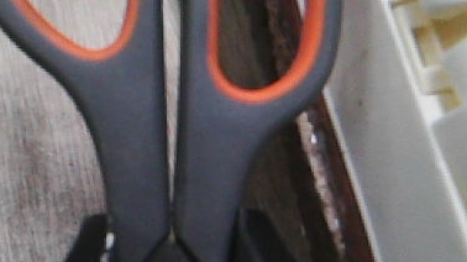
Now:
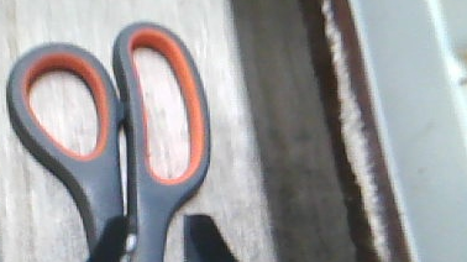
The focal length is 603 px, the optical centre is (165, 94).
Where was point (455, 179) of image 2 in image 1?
[393, 111]
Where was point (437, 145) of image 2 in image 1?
[374, 74]
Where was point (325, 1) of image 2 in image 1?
out of view
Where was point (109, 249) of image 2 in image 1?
on the gripper
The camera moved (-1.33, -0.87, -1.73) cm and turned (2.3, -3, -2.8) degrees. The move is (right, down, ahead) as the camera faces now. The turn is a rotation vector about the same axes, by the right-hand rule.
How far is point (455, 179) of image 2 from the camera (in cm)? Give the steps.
Match in image 1: (393, 111)
Lens distortion: small
Corrected for the turn = (393, 111) rotated by (-2.3, 3, 2.8) degrees = (429, 148)
Parallax in y = 148 - 179 = -31 px
Pixels from centre = 148 - 94 = 54 px
Depth = (focal length * move down - pixels from centre * move ahead) / parallax = (603 * (-0.87) - 54 * (-1.73)) / (-31) = (-524.61 - (-93.42)) / (-31) = -431.19 / (-31) = 13.9 cm
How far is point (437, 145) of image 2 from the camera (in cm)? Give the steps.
Match in image 1: (374, 74)
Lens distortion: small
Corrected for the turn = (374, 74) rotated by (-2.3, 3, 2.8) degrees = (410, 109)
Parallax in y = 109 - 145 = -36 px
Pixels from centre = 109 - 94 = 15 px
Depth = (focal length * move down - pixels from centre * move ahead) / parallax = (603 * (-0.87) - 15 * (-1.73)) / (-36) = (-524.61 - (-25.95)) / (-36) = -498.66 / (-36) = 13.9 cm
